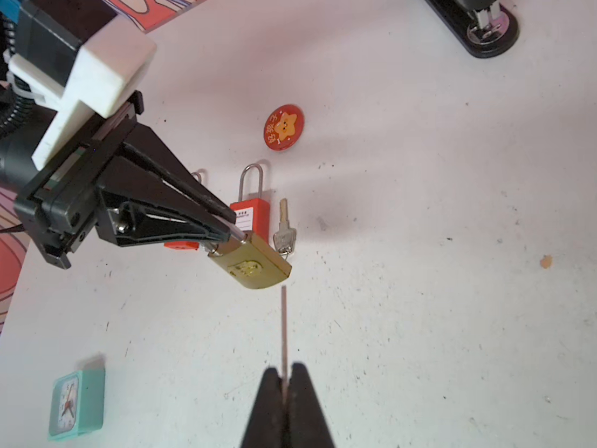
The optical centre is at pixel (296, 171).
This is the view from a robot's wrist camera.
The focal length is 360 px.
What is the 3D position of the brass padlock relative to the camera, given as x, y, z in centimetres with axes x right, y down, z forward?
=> -2.1, 5.1, 24.5
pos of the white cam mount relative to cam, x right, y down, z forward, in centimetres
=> -7.0, -4.5, 15.1
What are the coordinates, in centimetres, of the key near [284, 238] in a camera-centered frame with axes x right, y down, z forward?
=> 0.4, 5.4, 34.4
